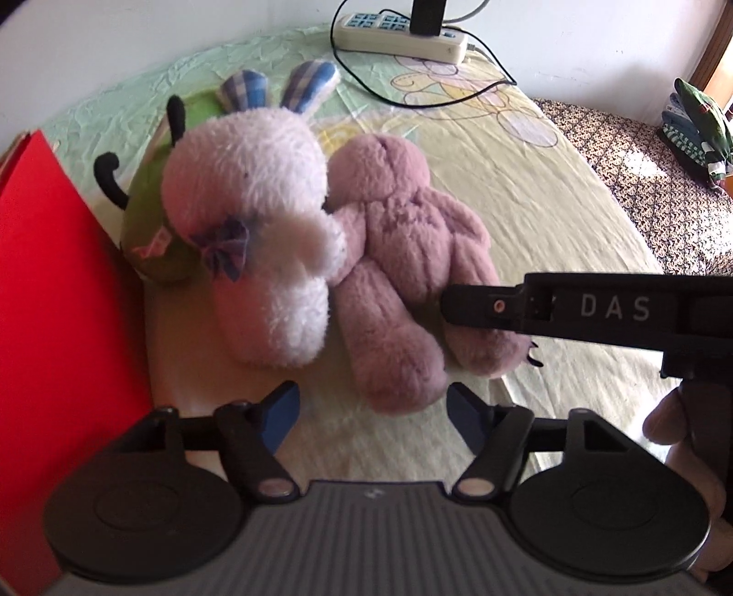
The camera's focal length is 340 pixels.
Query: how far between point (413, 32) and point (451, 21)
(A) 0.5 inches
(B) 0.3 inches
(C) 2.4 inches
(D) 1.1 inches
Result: C
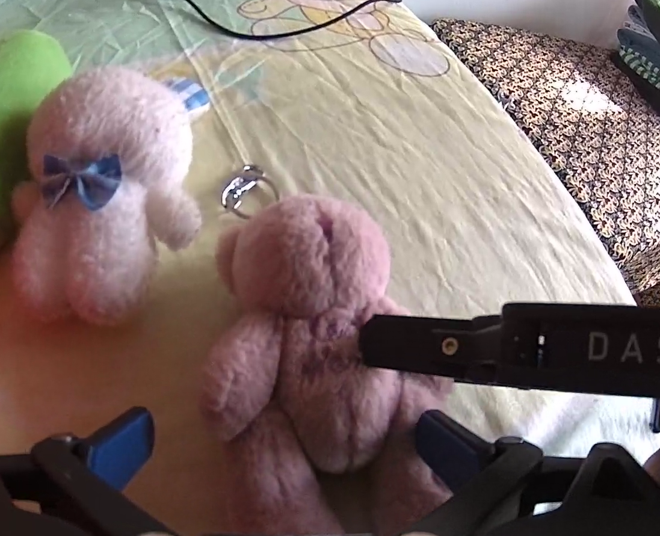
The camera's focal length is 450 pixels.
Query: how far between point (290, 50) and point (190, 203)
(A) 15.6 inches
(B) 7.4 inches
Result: B
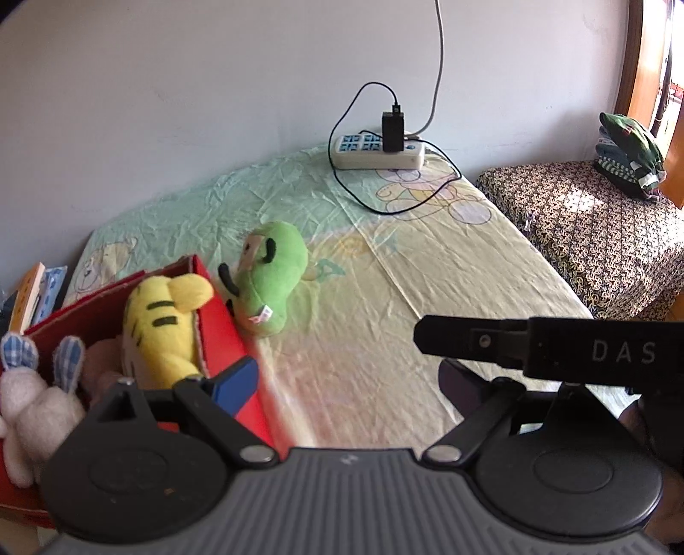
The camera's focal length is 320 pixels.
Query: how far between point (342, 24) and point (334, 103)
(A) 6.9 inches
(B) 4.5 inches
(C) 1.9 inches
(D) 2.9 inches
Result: A
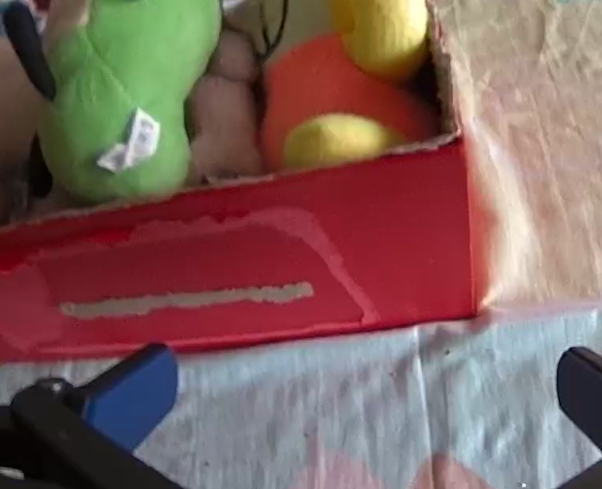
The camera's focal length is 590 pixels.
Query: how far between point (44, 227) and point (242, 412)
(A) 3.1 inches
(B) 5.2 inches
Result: B
